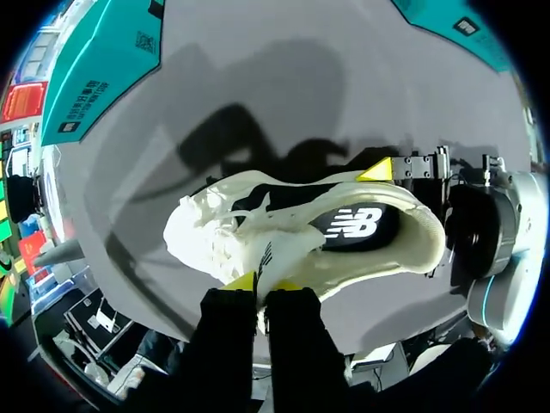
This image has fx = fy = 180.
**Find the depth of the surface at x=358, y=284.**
22.4 centimetres

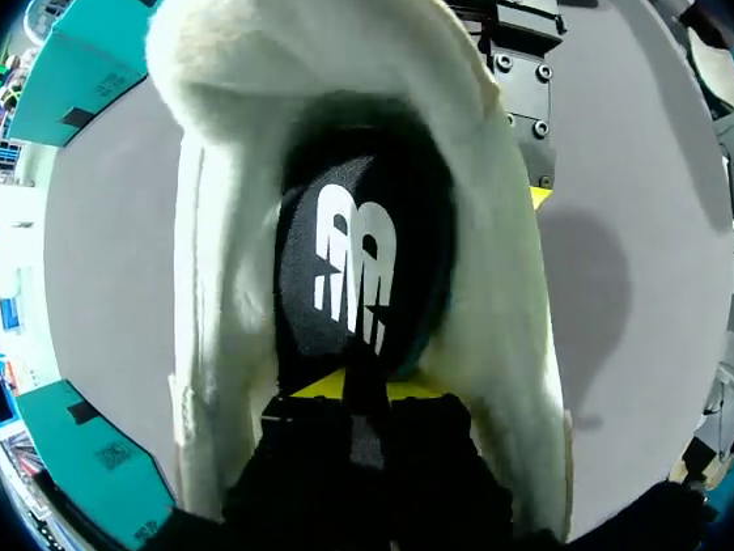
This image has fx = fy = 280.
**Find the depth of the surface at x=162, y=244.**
15.6 centimetres

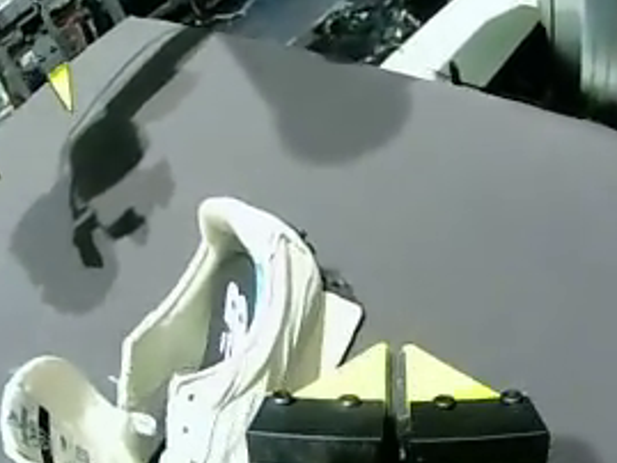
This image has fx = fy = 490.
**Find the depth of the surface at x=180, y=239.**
44.5 centimetres

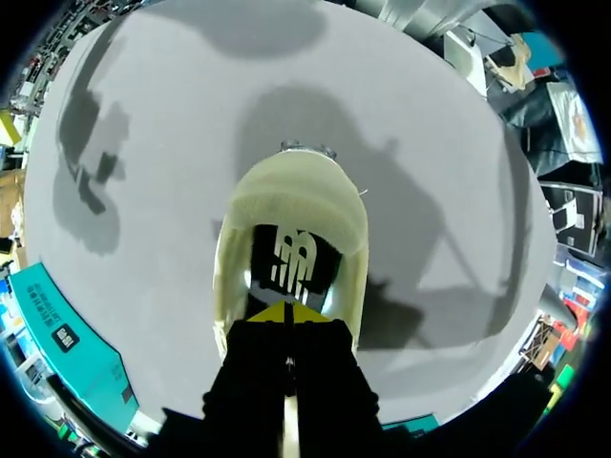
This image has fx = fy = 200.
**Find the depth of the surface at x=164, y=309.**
18.3 centimetres

